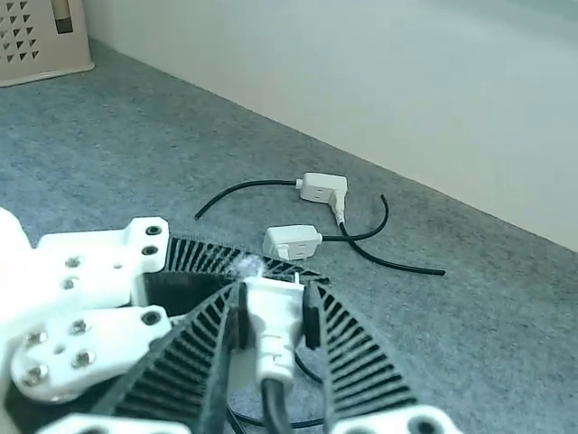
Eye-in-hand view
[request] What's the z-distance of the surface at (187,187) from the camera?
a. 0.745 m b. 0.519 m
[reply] b
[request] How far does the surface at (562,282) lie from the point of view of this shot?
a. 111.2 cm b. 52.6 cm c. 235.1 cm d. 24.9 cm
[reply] b
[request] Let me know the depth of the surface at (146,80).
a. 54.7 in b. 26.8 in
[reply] b
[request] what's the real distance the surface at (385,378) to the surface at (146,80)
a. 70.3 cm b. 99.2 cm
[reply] a
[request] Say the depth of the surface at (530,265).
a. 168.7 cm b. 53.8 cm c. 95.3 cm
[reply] b
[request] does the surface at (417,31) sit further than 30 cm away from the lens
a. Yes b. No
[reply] a
